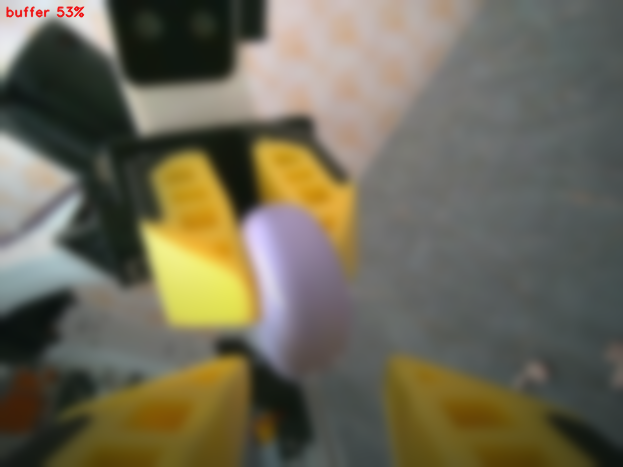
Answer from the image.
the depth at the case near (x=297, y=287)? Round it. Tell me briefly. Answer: The depth of the case near (x=297, y=287) is 9 cm.
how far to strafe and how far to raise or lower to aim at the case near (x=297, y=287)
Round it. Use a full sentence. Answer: Getting the TCP in line with the case near (x=297, y=287) takes 0 cm to the left and 2 cm up.
